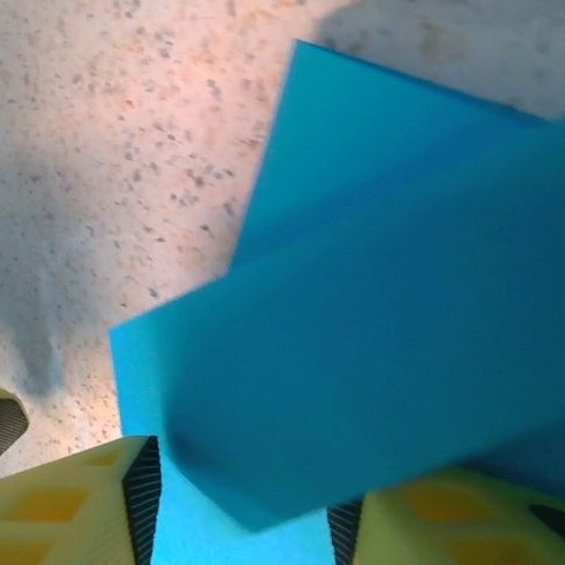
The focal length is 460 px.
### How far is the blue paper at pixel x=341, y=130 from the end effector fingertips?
7 cm.

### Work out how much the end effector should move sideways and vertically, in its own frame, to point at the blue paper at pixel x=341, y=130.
Right by 2 cm and up by 6 cm.

